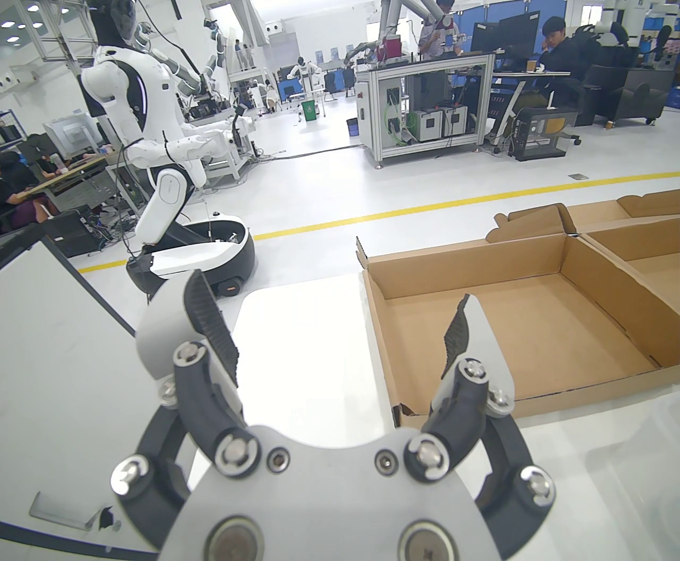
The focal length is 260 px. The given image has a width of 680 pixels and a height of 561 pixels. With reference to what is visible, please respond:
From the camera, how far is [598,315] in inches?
12.53

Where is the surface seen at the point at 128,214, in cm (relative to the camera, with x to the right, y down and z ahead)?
(-258.2, -89.2, 312.0)

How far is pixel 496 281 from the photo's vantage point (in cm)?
40.1

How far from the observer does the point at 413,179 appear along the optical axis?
8.185ft

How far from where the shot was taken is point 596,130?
275.6 centimetres

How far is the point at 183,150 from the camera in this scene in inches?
40.08

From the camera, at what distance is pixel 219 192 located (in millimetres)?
3235

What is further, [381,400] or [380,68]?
[380,68]

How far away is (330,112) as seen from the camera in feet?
19.449

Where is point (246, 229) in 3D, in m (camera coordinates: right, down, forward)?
(-0.548, -0.355, 1.630)

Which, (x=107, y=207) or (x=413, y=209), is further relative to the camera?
(x=107, y=207)

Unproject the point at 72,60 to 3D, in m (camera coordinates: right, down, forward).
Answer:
(-3.182, -2.745, 2.684)

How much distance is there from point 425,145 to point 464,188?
0.893m

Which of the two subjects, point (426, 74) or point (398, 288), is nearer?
point (398, 288)

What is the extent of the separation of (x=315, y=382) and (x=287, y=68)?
8.144 metres

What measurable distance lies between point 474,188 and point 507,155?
0.900 metres

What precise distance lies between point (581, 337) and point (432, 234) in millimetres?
1572

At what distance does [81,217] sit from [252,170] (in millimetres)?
2115

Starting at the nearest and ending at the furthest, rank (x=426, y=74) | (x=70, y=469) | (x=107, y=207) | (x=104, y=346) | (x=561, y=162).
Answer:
(x=70, y=469)
(x=104, y=346)
(x=561, y=162)
(x=426, y=74)
(x=107, y=207)

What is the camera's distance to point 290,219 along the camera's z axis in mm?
2324

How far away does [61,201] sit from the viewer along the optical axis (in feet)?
8.246

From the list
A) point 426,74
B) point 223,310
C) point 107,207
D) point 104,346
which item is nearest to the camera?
point 104,346

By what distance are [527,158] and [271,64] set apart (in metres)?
6.699
